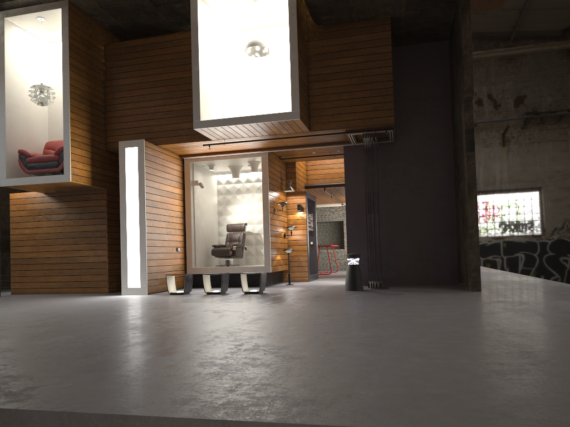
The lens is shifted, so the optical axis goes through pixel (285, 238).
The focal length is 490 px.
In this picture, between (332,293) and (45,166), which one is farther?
(45,166)

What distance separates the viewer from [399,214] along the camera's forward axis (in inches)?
410

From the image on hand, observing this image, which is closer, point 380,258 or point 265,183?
point 380,258

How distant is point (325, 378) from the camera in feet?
9.17

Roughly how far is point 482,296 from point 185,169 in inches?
280

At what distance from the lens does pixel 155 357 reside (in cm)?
352

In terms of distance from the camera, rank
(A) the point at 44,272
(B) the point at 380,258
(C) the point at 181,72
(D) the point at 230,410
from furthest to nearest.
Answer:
(A) the point at 44,272
(C) the point at 181,72
(B) the point at 380,258
(D) the point at 230,410

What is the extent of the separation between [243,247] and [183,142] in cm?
325

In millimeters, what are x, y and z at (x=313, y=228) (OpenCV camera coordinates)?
(800, -261, 13763)

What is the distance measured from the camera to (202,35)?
30.5ft

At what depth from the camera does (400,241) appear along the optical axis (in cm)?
1041

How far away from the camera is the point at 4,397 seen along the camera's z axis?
2.59 m

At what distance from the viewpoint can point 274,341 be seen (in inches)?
160

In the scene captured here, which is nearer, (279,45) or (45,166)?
(45,166)

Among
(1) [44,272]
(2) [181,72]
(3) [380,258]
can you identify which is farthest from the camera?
(1) [44,272]

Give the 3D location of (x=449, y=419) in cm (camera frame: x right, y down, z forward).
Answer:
(69, 76, 206)

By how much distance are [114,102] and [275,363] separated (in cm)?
893

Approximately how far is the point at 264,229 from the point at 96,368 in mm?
7841

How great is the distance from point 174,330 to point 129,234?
5459mm

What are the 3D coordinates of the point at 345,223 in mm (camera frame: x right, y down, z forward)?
(2463, -585, 20107)

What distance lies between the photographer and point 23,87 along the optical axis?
33.7ft

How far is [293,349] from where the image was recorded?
3.65 m

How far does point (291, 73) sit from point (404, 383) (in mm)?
7050
